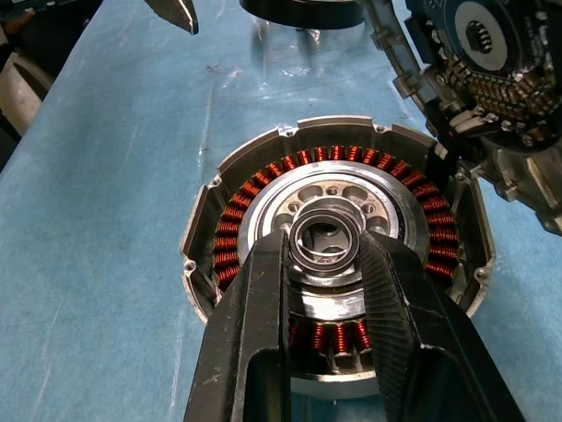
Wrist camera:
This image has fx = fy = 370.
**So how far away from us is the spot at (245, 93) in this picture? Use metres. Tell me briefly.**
Maybe 0.204 meters.

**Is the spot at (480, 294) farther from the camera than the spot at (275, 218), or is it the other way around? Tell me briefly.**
The spot at (275, 218).

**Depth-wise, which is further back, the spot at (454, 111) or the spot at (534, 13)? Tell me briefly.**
The more distant is the spot at (454, 111).

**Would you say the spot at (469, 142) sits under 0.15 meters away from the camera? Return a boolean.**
True

